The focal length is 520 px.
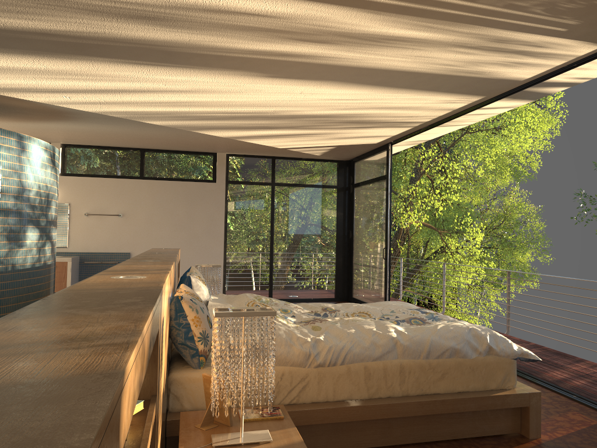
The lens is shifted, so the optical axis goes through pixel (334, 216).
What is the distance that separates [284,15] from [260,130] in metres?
2.80

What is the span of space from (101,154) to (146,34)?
646 centimetres

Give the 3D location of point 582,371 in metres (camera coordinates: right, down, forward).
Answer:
(2.17, 1.36, 4.52)

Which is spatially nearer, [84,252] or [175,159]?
[84,252]

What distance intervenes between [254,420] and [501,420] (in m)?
1.58

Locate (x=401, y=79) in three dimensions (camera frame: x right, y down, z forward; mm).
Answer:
(476, -970, 3660)

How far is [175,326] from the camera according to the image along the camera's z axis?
265cm

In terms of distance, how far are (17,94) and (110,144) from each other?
5021 millimetres

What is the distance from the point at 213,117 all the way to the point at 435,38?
200 cm

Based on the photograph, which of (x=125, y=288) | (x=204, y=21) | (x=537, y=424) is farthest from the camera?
(x=537, y=424)

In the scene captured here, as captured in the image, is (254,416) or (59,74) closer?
(254,416)

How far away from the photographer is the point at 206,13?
2.09 m

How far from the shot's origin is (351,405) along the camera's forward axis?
2.72 meters

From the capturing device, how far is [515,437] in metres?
3.03

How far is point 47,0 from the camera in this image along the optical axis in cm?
181

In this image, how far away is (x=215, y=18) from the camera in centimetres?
215

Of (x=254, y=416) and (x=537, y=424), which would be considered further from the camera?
(x=537, y=424)

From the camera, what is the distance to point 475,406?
2911 millimetres

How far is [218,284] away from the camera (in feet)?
16.3

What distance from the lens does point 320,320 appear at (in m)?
3.25

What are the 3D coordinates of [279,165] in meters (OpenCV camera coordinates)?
(-0.94, -0.86, 8.83)

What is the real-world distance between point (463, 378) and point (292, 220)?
6.12m

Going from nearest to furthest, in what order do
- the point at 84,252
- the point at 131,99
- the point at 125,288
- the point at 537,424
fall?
the point at 125,288 → the point at 537,424 → the point at 131,99 → the point at 84,252
